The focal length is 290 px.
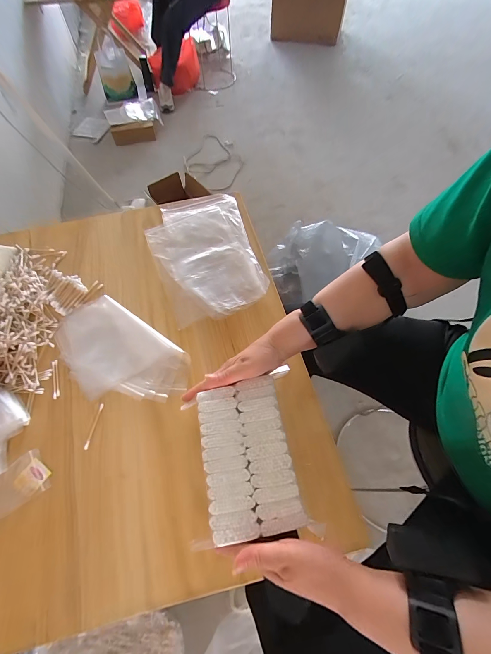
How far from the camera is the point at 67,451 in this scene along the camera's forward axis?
1.471 ft

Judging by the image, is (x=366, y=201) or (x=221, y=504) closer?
(x=221, y=504)

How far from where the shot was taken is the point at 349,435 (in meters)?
0.92

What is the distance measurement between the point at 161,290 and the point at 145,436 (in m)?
0.29

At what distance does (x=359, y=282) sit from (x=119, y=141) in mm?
1752

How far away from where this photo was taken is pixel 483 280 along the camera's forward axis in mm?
290

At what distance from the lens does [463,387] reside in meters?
0.40

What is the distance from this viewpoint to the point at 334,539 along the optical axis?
39.1 cm

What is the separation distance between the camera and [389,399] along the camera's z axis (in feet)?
1.80

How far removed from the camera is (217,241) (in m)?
0.66

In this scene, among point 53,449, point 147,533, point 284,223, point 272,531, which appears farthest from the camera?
point 284,223

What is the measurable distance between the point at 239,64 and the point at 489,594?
288.8cm

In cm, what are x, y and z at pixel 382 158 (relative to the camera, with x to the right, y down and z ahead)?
(77.3, -95.4, 164.4)

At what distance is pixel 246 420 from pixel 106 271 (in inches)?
17.61

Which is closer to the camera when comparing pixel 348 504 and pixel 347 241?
pixel 348 504

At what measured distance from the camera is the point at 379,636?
0.843 feet

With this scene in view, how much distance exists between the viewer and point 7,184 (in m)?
1.08

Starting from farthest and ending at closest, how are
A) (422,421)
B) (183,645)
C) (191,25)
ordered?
(191,25) > (183,645) > (422,421)

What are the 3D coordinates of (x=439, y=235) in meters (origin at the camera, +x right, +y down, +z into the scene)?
(0.208, -0.098, 0.313)

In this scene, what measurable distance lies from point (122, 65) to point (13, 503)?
2107 mm

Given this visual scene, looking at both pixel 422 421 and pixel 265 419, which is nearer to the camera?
pixel 265 419

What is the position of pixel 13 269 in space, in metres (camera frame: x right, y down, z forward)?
(-0.497, -0.123, 0.598)

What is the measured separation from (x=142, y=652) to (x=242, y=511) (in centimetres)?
61.5
